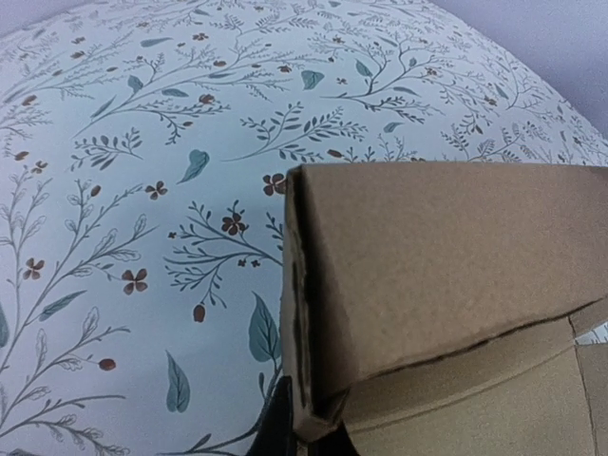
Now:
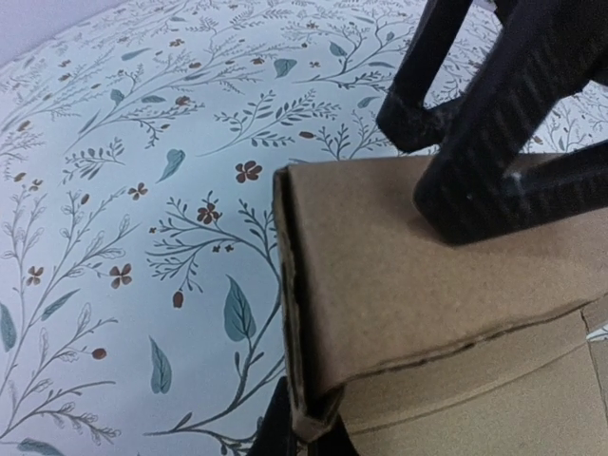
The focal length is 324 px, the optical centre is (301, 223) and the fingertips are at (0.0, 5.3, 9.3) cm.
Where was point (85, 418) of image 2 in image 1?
[89, 433]
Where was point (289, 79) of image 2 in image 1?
[316, 92]
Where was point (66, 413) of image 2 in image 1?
[66, 426]
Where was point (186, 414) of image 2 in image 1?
[205, 435]
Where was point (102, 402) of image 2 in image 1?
[108, 417]
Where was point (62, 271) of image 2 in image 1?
[66, 268]
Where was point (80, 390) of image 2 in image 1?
[83, 403]
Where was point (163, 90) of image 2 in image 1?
[186, 85]
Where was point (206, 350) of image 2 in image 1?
[228, 368]
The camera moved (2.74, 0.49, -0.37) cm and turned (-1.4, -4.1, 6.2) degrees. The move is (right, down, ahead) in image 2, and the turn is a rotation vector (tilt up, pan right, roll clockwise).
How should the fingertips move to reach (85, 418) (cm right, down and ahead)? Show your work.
In image 1: (89, 433)
Lens distortion: too large to triangulate
Depth ~ 10.9 cm
Right of the camera ~ -10.0 cm
Down from the camera ~ 9.1 cm
Offset = (right, down, depth) - fingertips = (-10.0, 9.1, 10.9) - (0.0, 5.3, 9.3) = (-10.0, 3.8, 1.6) cm
Would closing now pinch that exact spot? no
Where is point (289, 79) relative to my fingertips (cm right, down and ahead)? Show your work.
In image 1: (316, 92)
Lens distortion: small
Without the rotation = (316, 92) rotated by (1.4, 4.1, -6.2) degrees = (325, 80)
Shift in x = 325 - 289 = 36 px
Pixels from centre = 325 - 301 = 24 px
Depth = (focal length * move right - pixels from centre * move ahead) / shift = (324 * 2.74 - 24 * (-0.37)) / 36 = (887.76 - (-8.88)) / 36 = 896.64 / 36 = 24.9 cm
Right of the camera ~ -1.0 cm
Down from the camera ~ -11.8 cm
Offset = (right, down, depth) - fingertips = (-1.0, -11.8, 24.9) - (0.0, 5.3, 9.3) = (-1.0, -17.1, 15.6) cm
Would closing now pinch that exact spot? no
